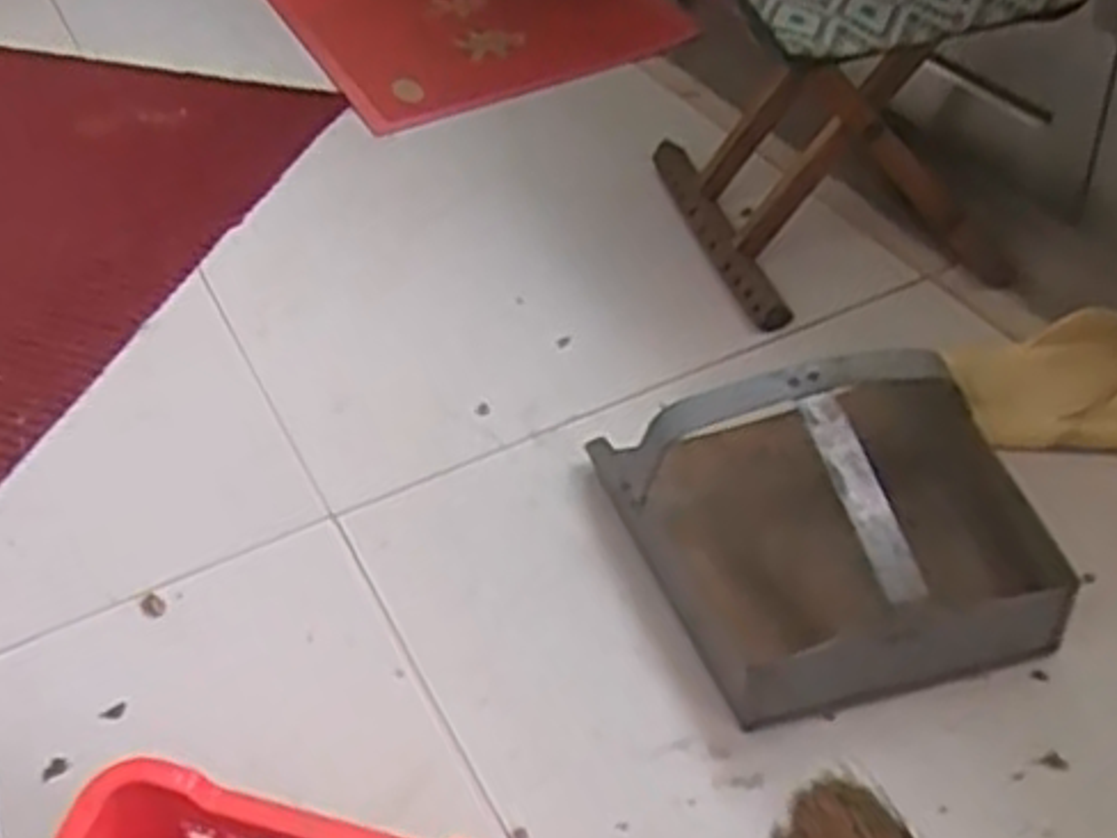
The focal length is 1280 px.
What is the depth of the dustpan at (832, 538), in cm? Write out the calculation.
Edges: (675, 613), (1004, 463)
True size ≈ 25.8 cm
Apparent size = √((1004 − 675)² + (613 − 463)²) = 362 px
Distance from the camera = focal length × true size / apparent size = 1280 × 25.8 / 362 = 91.2 cm
